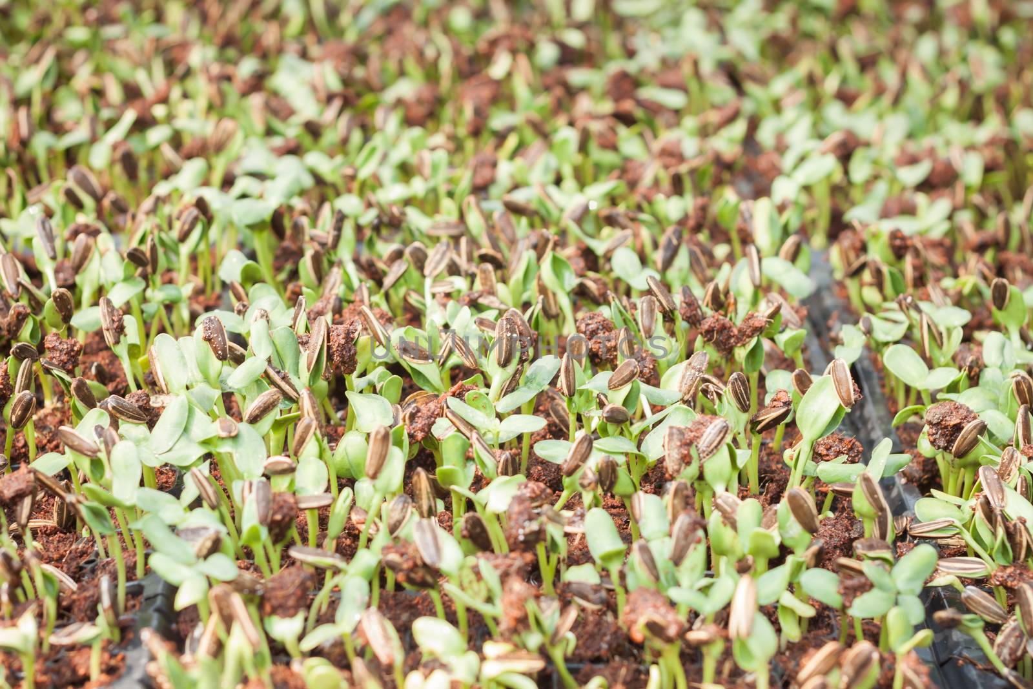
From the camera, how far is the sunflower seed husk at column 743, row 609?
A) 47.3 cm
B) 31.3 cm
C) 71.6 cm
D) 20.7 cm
B
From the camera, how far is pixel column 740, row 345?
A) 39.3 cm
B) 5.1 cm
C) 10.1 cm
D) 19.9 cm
A
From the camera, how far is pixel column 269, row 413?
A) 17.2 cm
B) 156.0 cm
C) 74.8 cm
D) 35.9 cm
D
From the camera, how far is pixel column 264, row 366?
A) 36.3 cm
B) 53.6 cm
A
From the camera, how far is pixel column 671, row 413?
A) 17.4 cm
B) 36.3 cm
B
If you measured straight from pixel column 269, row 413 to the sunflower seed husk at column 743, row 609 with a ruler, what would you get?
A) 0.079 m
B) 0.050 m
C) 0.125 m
C
